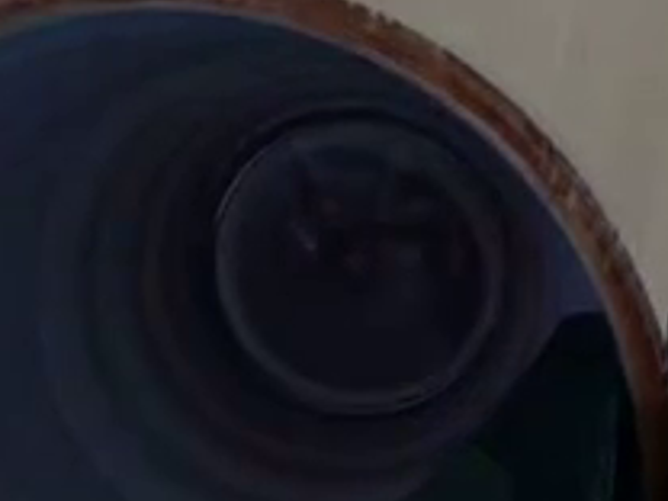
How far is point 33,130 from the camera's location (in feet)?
0.409

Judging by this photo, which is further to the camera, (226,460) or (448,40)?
(448,40)

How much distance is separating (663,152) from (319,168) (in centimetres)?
8.7

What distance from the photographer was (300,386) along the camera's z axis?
0.170 m

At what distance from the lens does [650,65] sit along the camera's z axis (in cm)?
21.1

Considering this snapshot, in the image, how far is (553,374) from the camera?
8.9 centimetres

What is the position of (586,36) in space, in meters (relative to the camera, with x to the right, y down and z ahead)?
(0.052, -0.044, 0.210)

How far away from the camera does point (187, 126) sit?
0.473 feet

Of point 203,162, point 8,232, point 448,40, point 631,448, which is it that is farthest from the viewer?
point 448,40

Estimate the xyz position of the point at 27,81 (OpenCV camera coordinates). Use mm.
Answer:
(-30, -17, 114)

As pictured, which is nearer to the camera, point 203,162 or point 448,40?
point 203,162

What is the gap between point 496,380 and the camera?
16.2 centimetres

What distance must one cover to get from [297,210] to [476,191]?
0.028 metres

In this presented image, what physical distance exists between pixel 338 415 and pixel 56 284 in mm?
49

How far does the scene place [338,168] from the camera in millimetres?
162

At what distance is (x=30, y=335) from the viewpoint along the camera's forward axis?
0.144m

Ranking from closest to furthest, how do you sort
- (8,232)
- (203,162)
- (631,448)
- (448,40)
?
(631,448)
(8,232)
(203,162)
(448,40)

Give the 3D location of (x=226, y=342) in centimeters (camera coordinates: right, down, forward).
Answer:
(-1.5, 1.4, 16.8)

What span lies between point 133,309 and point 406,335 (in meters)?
0.041

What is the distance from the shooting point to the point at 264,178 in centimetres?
16.4

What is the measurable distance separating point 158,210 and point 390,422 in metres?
0.049

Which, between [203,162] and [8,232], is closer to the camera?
[8,232]

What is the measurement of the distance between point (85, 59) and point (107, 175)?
0.029 metres
